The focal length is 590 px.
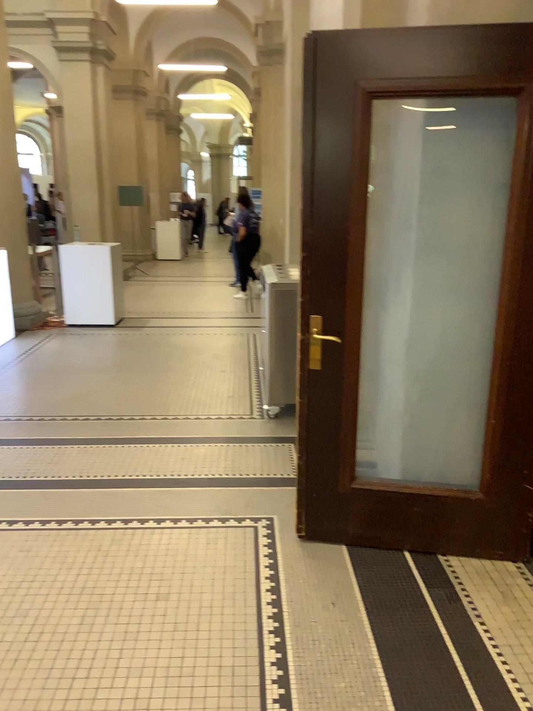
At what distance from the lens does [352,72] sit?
2260 millimetres

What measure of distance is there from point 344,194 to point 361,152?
0.17 m

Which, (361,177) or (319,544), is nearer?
(361,177)

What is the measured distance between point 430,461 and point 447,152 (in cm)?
141

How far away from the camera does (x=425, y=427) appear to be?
2811mm

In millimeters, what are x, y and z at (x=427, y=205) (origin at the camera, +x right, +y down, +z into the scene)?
(687, -635, 2545)

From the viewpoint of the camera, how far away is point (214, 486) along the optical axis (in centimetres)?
331

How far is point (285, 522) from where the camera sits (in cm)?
293

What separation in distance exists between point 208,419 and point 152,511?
1281mm

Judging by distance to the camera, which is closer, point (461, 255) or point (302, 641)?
point (302, 641)

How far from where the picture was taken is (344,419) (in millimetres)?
2590

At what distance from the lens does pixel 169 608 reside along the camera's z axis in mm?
2318

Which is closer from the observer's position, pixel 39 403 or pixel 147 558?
pixel 147 558

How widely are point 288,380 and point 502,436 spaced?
5.62 feet

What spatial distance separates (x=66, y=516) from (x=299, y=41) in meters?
2.42

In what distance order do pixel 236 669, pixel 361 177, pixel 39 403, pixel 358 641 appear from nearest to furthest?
pixel 236 669
pixel 358 641
pixel 361 177
pixel 39 403

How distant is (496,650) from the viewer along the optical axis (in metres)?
2.10

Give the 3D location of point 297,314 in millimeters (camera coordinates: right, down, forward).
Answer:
(129, -174, 2607)

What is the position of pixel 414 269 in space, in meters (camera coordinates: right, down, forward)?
(0.65, -0.37, 2.62)

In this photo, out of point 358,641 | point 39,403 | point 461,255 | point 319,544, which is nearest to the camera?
point 358,641

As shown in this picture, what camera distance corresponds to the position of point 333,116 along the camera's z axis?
2.31 meters

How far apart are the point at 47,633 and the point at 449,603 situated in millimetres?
1547

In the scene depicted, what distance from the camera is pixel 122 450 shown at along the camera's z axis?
3756mm
